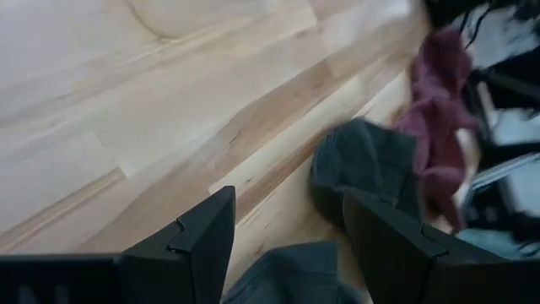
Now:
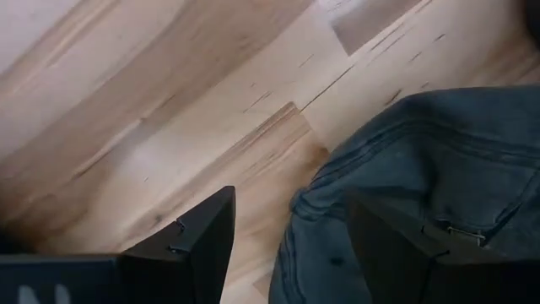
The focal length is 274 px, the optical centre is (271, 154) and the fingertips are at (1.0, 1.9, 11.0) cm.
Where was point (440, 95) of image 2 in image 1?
[287, 249]
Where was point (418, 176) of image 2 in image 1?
[282, 301]
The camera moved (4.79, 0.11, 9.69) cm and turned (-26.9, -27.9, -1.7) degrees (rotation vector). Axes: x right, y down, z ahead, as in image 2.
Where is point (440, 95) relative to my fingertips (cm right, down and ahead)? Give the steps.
In image 1: (287, 249)
Lens distortion: small, but the point shifts too little to triangulate reliably
Depth ≈ 13.9 cm
Right of the camera = (x - centre x) * depth / focal length = (440 - 271) * 13.9 / 274 = 8.6 cm
Down from the camera = (y - centre y) * depth / focal length = (95 - 154) * 13.9 / 274 = -3.0 cm
Offset = (right, down, depth) - fingertips = (8.6, -3.0, 13.9) - (1.0, 1.9, 11.0) = (7.6, -4.9, 2.9) cm
Between the fingers? no
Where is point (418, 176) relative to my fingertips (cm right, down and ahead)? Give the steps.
In image 1: (282, 301)
Lens distortion: small
Corrected for the turn = (282, 301) rotated by (26.9, 27.9, 1.7) degrees = (418, 170)
Shift in y = 170 - 176 = -6 px, too small to triangulate
Depth ≈ 16.0 cm
Right of the camera = (x - centre x) * depth / focal length = (418 - 271) * 16.0 / 274 = 8.6 cm
Down from the camera = (y - centre y) * depth / focal length = (176 - 154) * 16.0 / 274 = 1.3 cm
Offset = (right, down, depth) - fingertips = (8.6, 1.3, 16.0) - (1.0, 1.9, 11.0) = (7.6, -0.6, 5.0) cm
Between the fingers? no
